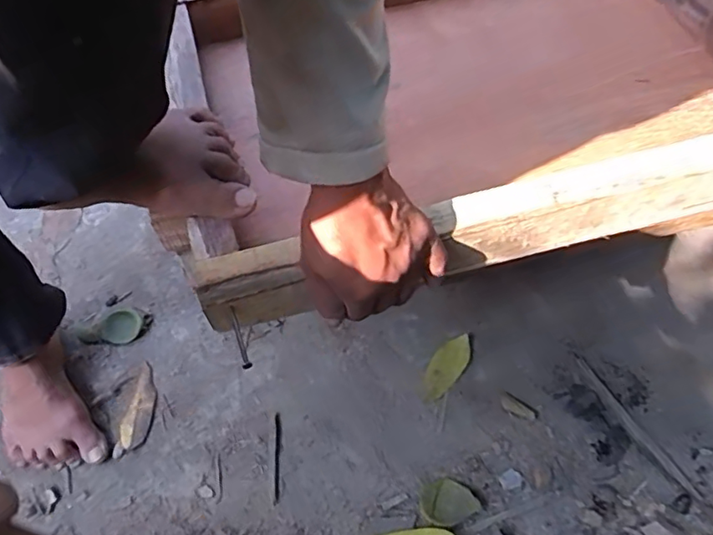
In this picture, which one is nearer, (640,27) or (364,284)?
(364,284)

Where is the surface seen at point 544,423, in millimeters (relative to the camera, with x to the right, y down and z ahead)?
(248, 207, 762)

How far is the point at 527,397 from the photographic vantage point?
78.2 cm

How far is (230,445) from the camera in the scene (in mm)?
731

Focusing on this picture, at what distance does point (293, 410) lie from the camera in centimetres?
76.0

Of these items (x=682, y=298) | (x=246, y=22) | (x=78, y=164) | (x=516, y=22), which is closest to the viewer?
(x=246, y=22)

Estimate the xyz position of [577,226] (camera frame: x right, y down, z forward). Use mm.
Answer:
(194, -36, 508)

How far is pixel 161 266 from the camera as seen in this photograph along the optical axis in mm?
860

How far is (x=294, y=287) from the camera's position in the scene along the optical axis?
0.450m

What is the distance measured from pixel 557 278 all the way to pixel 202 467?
23.28 inches

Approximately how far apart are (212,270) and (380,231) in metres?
0.138

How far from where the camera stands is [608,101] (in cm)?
62.8

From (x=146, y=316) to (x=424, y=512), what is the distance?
0.473 metres

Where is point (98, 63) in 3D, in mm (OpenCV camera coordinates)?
(-157, -124, 332)

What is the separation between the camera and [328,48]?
1.060 ft

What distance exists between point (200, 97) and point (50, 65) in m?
0.221

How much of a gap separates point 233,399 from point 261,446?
7.6 centimetres

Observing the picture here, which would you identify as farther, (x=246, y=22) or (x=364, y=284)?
(x=364, y=284)

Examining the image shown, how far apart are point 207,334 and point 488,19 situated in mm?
557

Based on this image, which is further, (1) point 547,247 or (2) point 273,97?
(1) point 547,247

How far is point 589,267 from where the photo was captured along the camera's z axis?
2.957 feet

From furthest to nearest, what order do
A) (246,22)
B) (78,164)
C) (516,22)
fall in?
1. (516,22)
2. (78,164)
3. (246,22)

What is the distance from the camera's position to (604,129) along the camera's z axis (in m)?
0.602
